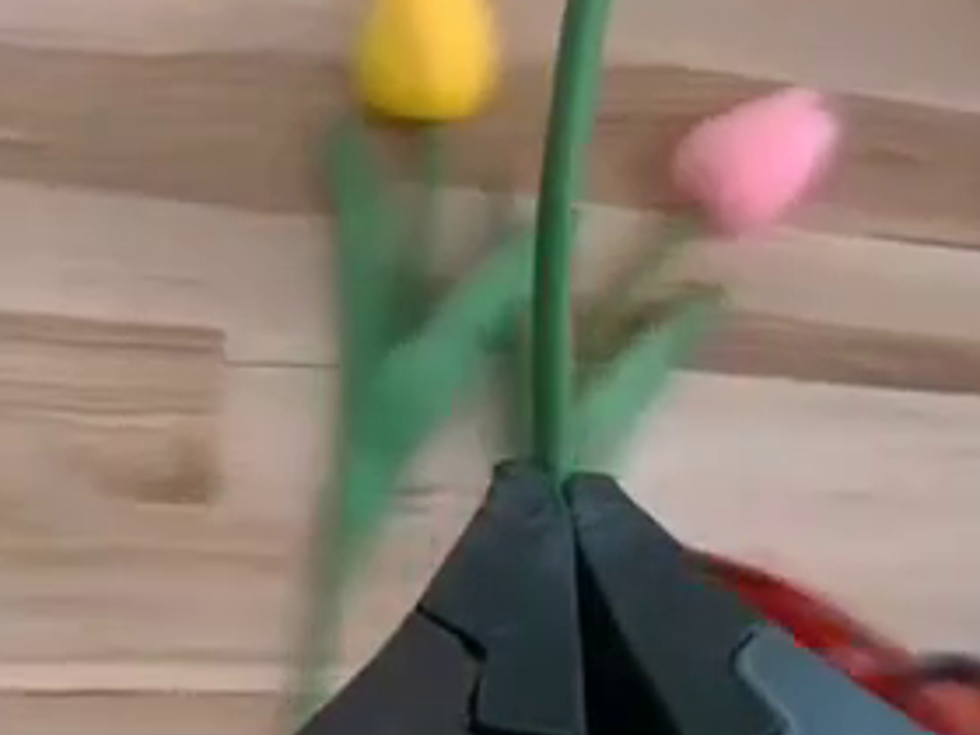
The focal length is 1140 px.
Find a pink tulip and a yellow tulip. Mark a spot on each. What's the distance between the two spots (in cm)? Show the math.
Pink tulip: pixel (754, 155), depth: about 29.6 cm
Yellow tulip: pixel (428, 33), depth: about 27.5 cm
Gap in the image plane: about 8.8 cm
Depth gap = 29.6 - 27.5 = 2.1 cm
Total distance = sqrt(gap in the image plane^2 + depth gap^2) = sqrt(8.8^2 + 2.1^2) = 9.0 cm
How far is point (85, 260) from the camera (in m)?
0.280
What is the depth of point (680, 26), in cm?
32.8
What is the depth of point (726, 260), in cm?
32.2
